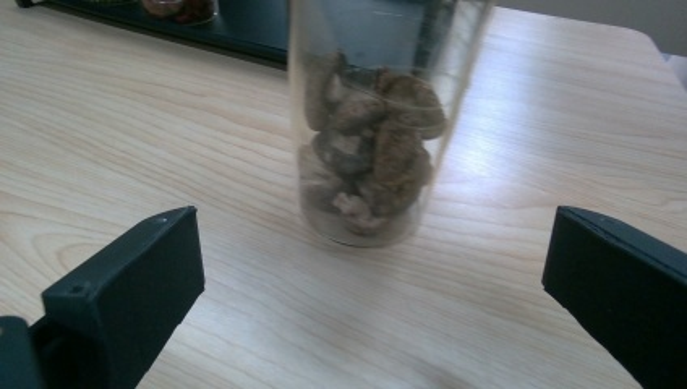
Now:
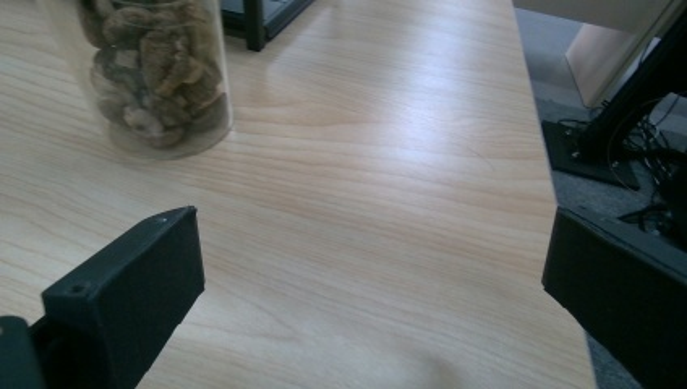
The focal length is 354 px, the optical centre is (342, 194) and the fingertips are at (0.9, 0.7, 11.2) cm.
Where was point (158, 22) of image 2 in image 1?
[400, 113]
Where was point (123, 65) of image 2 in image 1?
[347, 152]
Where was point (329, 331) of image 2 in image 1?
out of view
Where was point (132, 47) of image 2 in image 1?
[356, 134]
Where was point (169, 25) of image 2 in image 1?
[411, 115]
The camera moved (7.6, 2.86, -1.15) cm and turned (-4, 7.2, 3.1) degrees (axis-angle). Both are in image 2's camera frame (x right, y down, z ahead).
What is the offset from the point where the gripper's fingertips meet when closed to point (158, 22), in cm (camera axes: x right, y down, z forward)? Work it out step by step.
In image 1: (400, 113)
Lens distortion: small
Without the rotation = (400, 113) rotated by (4, -7.2, -3.1) degrees = (351, 86)
Shift in x = 351 − 158 = 193 px
Pixels from centre = 351 − 342 = 9 px
Depth = (focal length × move right − pixels from centre × move ahead) / shift = (354 × 7.6 − 9 × (-1.15)) / 193 = (2690.4 − (-10.35)) / 193 = 2700.75 / 193 = 14.0 cm
Right of the camera ≈ -7.4 cm
Down from the camera ≈ -6.9 cm
From the fingertips = (right, down, depth) − fingertips = (-7.4, -6.9, 14.0) − (0.9, 0.7, 11.2) = (-8.3, -7.6, 2.8) cm
If I closed now, would that point be between the fingertips? no
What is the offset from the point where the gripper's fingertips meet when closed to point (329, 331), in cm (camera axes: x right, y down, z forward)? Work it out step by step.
In image 1: out of view, so can't triangulate
Estimated depth ≈ 12.3 cm
Right of the camera = (x − centre x) × depth / focal length = (329 − 342) × 12.3 / 354 = -0.5 cm
Down from the camera = (y − centre y) × depth / focal length = (331 − 194) × 12.3 / 354 = 4.8 cm
From the fingertips = (right, down, depth) − fingertips = (-0.5, 4.8, 12.3) − (0.9, 0.7, 11.2) = (-1.4, 4.1, 1.1) cm
If I closed now, would that point be between the fingertips? no
